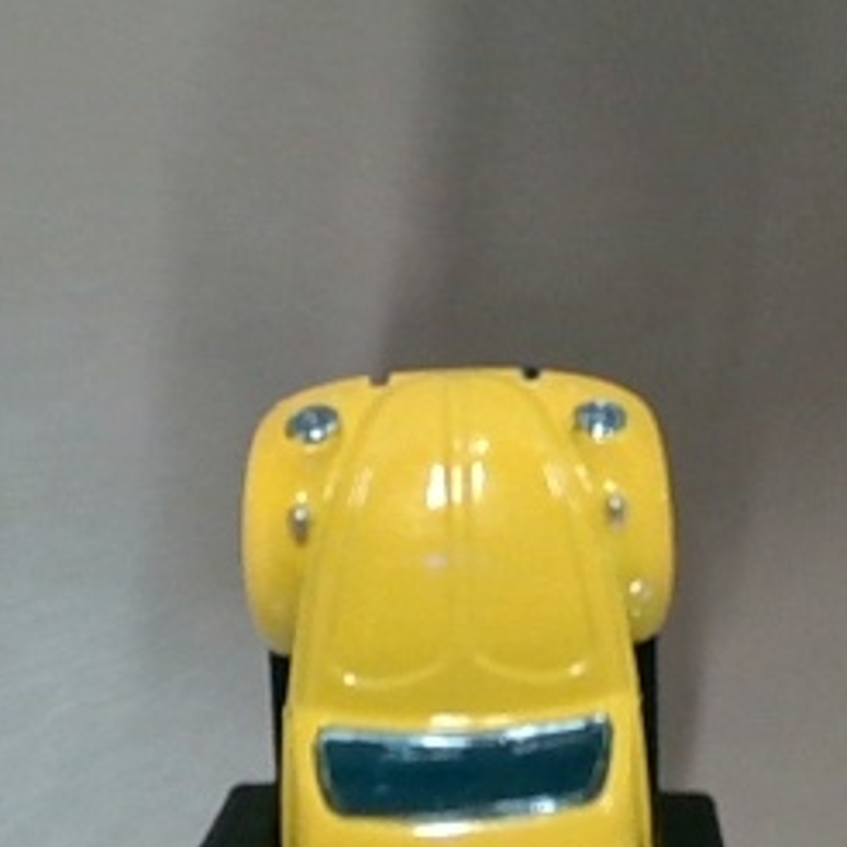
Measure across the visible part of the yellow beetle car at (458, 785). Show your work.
True size ≈ 3.8 cm
Edge pixels: (280, 785), (649, 785)
Apparent size = 649 - 280 = 369 px
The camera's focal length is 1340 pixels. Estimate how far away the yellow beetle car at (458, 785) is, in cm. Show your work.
Distance from the camera = focal length * true size / apparent size = 1340 * 3.8 / 369 = 13.8 cm
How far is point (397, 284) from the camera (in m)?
0.21
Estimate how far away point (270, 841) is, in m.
0.15
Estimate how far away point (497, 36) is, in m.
0.21
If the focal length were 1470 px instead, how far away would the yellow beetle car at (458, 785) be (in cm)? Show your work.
Distance from the camera = focal length * true size / apparent size = 1470 * 3.8 / 369 = 15.1 cm
